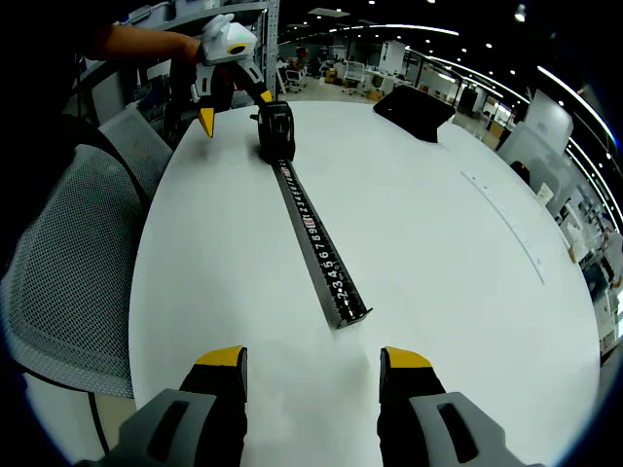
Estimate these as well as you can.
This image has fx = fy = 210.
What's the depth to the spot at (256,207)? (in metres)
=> 0.224 m
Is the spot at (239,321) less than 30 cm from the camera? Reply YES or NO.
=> YES
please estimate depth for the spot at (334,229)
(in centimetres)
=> 21.3 cm
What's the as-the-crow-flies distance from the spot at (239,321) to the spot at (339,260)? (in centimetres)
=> 9.8 cm
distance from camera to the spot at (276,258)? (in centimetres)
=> 18.7 cm
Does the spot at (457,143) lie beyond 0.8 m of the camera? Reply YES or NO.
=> NO
